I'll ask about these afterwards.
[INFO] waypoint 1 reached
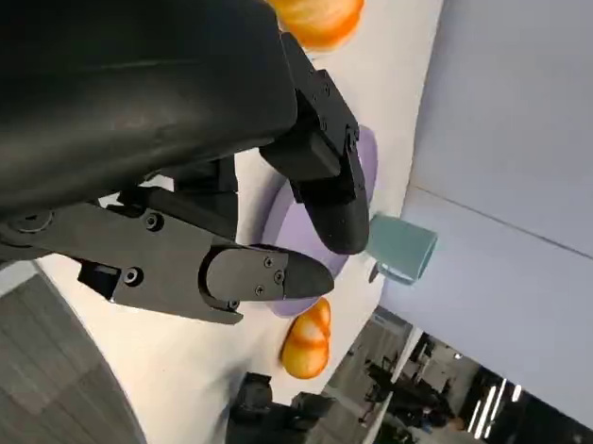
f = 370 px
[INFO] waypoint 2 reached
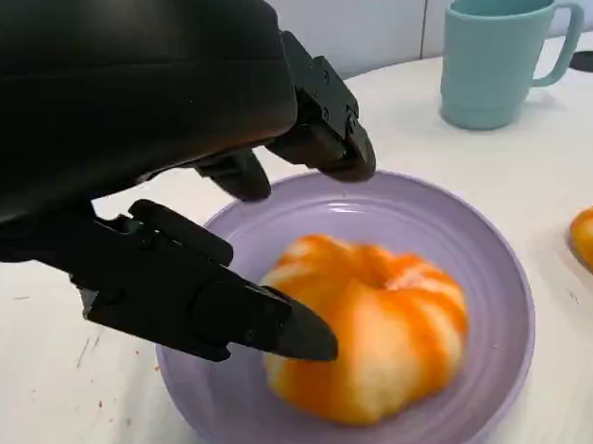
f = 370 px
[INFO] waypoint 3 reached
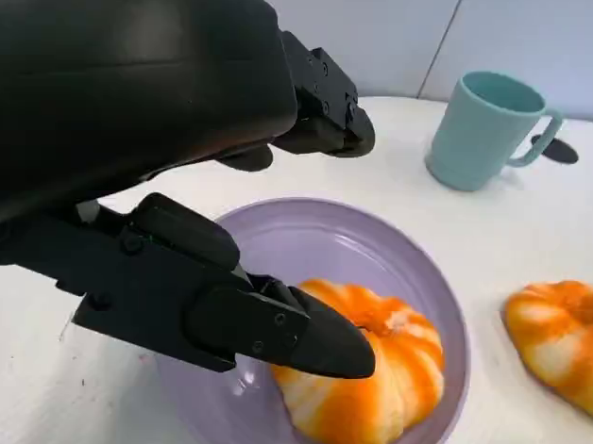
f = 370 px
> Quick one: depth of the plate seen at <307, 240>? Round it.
30 cm.
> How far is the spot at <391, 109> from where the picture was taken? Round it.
48 cm.
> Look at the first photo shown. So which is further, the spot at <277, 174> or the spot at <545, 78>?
The spot at <545, 78>.
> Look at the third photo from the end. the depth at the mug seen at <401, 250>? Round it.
55 cm.
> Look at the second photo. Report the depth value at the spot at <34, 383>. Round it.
22 cm.
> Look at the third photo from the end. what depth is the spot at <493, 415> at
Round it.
461 cm.
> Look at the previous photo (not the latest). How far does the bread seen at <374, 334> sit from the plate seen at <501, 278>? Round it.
10 cm.
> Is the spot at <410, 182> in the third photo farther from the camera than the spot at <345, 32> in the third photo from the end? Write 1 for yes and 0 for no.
1
